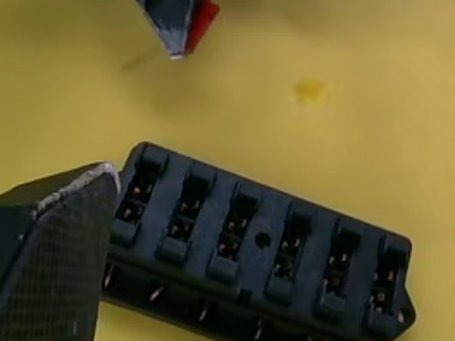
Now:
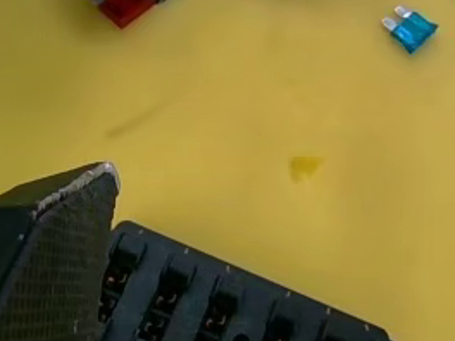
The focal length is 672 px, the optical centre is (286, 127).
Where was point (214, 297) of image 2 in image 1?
[235, 200]
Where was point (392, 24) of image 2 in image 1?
out of view
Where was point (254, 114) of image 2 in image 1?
[258, 45]
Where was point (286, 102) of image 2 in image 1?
[289, 33]
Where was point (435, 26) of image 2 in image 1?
out of view
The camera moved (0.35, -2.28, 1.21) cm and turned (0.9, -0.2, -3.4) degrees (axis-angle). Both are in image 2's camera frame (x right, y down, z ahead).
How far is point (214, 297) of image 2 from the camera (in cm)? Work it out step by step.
In image 1: (235, 200)
Lens distortion: small
With the camera's turn undone = (235, 200) rotated by (-0.9, 0.2, 3.4) degrees = (233, 208)
Parallax in y = 208 − 297 = -89 px
Pixels from centre = 208 − 127 = 81 px
Depth = (focal length × move down − pixels from centre × move ahead) ÷ parallax = (672 × (-2.28) − 81 × 1.21) ÷ (-89) = (-1532.16 − 98.01) ÷ (-89) = -1630.17 ÷ (-89) = 18.3 cm
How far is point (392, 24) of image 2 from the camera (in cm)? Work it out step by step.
In image 1: out of view, so can't triangulate
Depth by eye ≈ 27.3 cm
